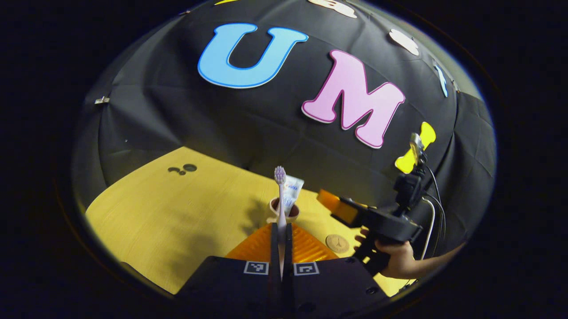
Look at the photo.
> Depth of the spot at pixel (401,145) from the viewer, in metres?
approximately 0.442 meters
> Give me the range from the camera to the yellow wood-grain bench @ (177,208). Use metres.
approximately 0.247 meters
> State how much farther from the camera the round coaster @ (337,243) is than the cup @ (294,212). Use metres.
approximately 0.049 meters
> Answer this for the image: the spot at pixel (187,134) closer to the camera than the spot at pixel (310,261)? Reply YES or NO.
NO
> If I'm looking through this camera, how far away is the spot at pixel (390,183), in metres?
approximately 0.559 meters
> Now find how far the yellow wood-grain bench @ (177,208) is from the round coaster @ (337,243). Use metres.
approximately 0.441 meters
> Determine the distance from the spot at pixel (332,68) to the cup @ (294,212). Use metres.
approximately 0.467 meters
